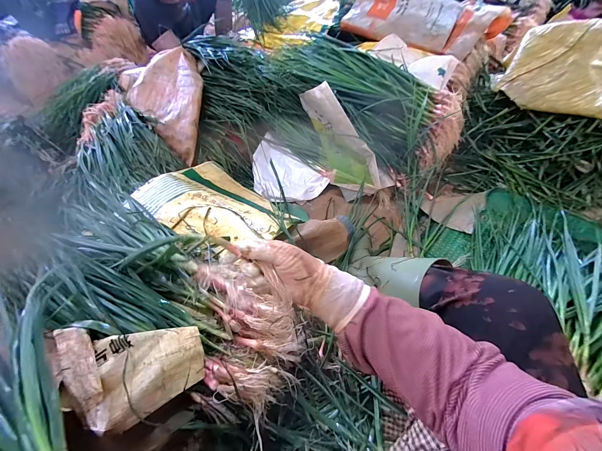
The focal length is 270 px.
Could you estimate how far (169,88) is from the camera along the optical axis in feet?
3.116

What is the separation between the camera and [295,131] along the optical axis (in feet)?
3.115

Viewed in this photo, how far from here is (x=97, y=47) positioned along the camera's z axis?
5.390ft

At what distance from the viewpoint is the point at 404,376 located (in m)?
0.270

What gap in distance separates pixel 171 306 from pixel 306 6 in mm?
1553

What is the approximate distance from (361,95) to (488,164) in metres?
0.506

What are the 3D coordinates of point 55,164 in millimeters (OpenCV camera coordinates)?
(-985, -244, 1072)

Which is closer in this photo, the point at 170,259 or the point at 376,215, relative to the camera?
the point at 170,259

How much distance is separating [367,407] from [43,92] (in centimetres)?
215.3

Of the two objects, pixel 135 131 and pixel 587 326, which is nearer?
pixel 587 326

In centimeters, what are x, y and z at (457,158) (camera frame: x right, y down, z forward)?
(57.3, -24.7, 97.8)

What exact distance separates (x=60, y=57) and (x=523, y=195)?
2344mm

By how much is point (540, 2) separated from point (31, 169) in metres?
2.533

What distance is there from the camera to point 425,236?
809mm

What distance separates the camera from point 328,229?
0.675m

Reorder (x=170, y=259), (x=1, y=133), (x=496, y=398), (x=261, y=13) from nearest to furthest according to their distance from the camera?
(x=496, y=398) < (x=170, y=259) < (x=1, y=133) < (x=261, y=13)

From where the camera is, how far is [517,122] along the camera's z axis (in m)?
0.862

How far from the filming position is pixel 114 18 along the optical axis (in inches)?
66.47

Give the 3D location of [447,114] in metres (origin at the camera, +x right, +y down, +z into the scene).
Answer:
(0.449, -0.342, 0.818)

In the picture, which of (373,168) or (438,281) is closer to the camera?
(438,281)

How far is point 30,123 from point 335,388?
158.8 cm

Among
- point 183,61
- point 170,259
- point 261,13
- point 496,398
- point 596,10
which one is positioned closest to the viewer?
point 496,398

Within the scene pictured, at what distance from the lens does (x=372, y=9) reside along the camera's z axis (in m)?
1.086
